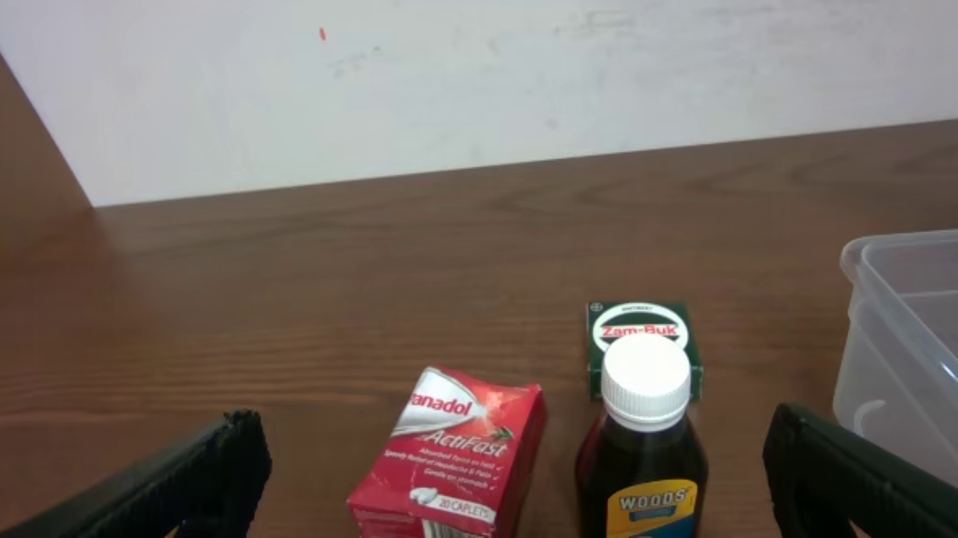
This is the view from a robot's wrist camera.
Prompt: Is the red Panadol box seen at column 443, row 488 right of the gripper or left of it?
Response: left

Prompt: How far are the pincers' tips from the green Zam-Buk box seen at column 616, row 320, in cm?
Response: 24.4

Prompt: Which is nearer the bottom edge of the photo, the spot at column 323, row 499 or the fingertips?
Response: the spot at column 323, row 499

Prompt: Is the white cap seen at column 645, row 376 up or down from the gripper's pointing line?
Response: down

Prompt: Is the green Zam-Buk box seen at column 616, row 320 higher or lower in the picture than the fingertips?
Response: higher

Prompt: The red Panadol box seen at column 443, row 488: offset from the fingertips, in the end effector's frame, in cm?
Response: 2.6 to the left, then 12.8 down, then 9.3 forward

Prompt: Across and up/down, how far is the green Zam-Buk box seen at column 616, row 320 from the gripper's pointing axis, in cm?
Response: 7.1 to the right, then 11.3 down

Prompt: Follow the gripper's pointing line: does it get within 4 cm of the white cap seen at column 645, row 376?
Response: no

